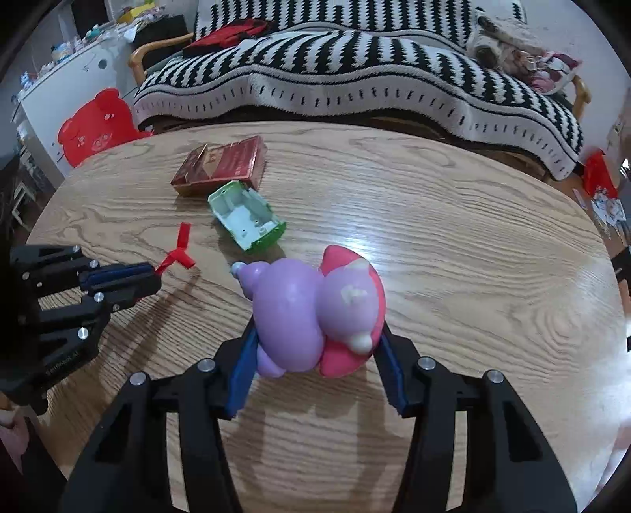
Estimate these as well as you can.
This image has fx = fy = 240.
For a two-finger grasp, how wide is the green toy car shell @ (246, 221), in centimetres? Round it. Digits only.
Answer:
3
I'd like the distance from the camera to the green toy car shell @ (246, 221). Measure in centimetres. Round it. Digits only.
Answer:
17
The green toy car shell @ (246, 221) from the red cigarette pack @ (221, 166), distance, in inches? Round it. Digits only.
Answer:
3
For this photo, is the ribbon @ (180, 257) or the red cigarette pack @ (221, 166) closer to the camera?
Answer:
ribbon
